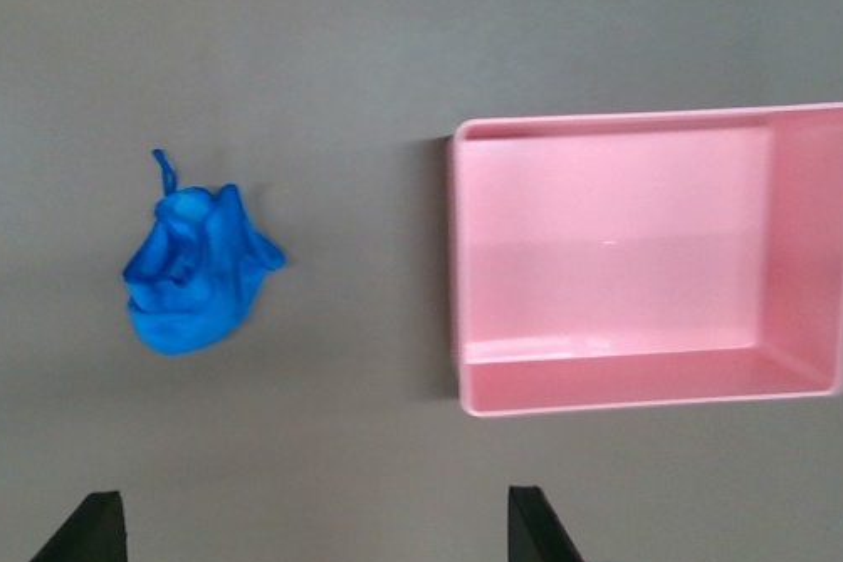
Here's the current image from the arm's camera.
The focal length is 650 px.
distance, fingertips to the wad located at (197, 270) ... 17.3in.
